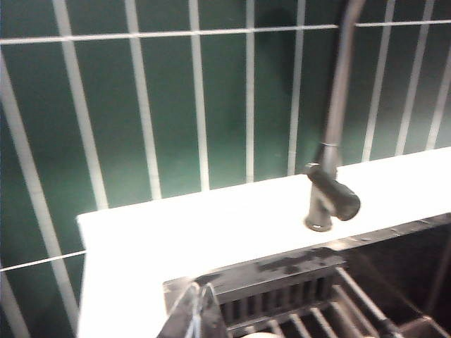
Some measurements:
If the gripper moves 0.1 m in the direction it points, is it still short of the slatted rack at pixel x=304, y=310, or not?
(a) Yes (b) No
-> a
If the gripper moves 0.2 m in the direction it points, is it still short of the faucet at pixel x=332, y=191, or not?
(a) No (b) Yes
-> b
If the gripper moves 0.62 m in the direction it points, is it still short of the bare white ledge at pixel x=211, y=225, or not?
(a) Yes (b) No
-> b
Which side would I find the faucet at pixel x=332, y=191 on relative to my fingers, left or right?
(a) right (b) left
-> a
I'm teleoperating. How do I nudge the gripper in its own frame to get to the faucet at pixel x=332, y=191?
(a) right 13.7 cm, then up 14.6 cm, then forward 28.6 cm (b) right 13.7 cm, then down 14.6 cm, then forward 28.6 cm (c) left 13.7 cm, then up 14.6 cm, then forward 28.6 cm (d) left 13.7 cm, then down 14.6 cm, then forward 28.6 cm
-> b
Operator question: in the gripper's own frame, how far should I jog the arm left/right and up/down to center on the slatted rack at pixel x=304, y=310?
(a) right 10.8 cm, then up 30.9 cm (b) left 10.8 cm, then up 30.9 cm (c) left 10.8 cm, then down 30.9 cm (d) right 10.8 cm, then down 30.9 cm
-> d
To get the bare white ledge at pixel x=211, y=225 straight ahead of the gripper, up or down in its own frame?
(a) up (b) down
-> b
